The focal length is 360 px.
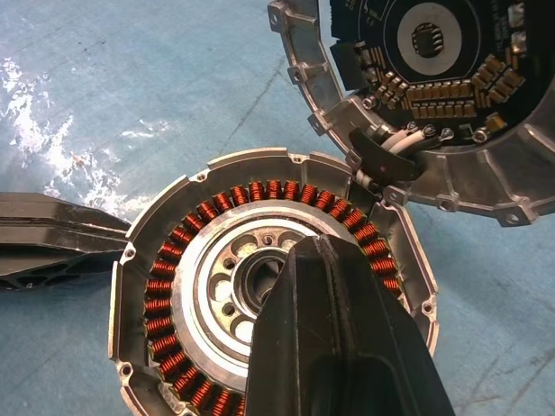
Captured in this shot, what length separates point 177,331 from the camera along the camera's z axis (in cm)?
10.7

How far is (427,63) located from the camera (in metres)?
0.088

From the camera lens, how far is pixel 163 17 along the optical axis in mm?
234

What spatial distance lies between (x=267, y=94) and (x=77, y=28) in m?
0.143

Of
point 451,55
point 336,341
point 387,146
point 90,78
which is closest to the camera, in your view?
point 336,341

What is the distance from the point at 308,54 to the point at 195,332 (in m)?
0.091

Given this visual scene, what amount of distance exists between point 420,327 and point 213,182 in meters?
0.083

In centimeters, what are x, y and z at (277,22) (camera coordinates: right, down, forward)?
(0.0, -5.5, 10.6)

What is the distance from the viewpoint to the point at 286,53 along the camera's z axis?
0.115m

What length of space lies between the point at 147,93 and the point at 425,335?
181 mm

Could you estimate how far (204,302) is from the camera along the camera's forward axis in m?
0.110

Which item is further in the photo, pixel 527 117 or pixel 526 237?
pixel 526 237

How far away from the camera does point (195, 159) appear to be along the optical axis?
0.575 ft

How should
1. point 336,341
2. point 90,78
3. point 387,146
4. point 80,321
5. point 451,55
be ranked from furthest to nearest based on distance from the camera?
point 90,78 > point 80,321 > point 387,146 > point 451,55 > point 336,341

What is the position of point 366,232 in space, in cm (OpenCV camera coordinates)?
(2.9, 0.8, 11.9)

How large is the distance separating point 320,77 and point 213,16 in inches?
6.16

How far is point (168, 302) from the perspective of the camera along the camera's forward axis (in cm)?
11.2

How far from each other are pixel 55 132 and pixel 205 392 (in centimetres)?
16.0

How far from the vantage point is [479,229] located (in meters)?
0.151

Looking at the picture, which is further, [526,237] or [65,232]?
[526,237]

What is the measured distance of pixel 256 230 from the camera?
120mm

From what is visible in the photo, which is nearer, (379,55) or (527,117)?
(527,117)

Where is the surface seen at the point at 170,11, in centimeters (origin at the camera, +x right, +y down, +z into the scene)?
(-7.1, -13.1, 23.7)
